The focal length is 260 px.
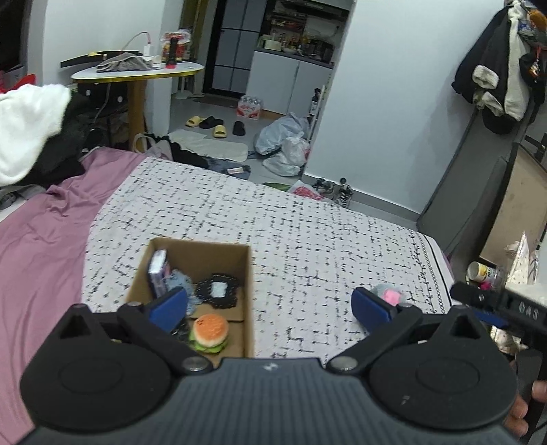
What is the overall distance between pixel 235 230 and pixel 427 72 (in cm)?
137.7

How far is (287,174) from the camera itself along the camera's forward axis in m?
1.599

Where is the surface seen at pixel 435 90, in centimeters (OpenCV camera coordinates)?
(94.1, -78.8, 106.7)

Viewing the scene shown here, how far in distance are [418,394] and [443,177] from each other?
5.816 feet

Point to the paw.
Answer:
(390,294)

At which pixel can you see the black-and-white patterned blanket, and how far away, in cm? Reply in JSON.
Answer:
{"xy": [274, 219], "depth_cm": 58.1}

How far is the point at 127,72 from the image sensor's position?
2.081 feet

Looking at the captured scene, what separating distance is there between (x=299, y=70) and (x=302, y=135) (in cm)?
110.9

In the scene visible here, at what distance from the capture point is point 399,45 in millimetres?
973

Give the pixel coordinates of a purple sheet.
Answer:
(41, 246)

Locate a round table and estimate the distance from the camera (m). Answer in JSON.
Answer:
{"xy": [137, 75], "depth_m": 0.599}

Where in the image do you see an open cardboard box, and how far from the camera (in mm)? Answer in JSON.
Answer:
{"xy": [248, 274], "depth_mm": 327}

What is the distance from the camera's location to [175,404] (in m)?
0.043

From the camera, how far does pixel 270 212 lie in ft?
1.966

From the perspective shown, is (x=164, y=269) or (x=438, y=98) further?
(x=438, y=98)

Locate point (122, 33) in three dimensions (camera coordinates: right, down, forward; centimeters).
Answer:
(-96.0, -126.6, 106.6)

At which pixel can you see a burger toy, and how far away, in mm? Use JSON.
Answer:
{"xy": [209, 330], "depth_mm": 306}

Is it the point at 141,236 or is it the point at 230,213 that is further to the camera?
the point at 230,213

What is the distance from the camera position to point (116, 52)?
37.55 inches

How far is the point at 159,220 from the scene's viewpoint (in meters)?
0.499

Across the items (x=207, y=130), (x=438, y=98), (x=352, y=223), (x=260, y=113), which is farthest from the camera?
(x=260, y=113)

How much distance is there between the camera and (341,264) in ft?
1.692

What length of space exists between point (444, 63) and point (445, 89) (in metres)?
0.162
